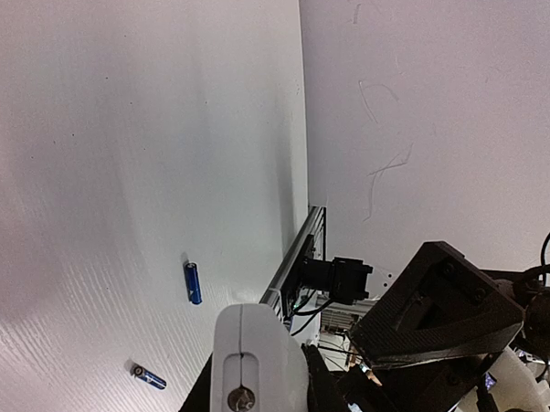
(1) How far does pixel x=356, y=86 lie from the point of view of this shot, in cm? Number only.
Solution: 58.9
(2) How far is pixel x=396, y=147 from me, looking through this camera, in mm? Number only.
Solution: 622
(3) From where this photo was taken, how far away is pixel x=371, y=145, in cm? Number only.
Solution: 63.9
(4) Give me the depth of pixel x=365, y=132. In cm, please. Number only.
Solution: 63.0
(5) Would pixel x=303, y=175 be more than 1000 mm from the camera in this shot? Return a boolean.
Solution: False
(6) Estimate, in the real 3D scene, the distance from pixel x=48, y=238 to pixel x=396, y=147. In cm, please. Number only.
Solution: 63.3
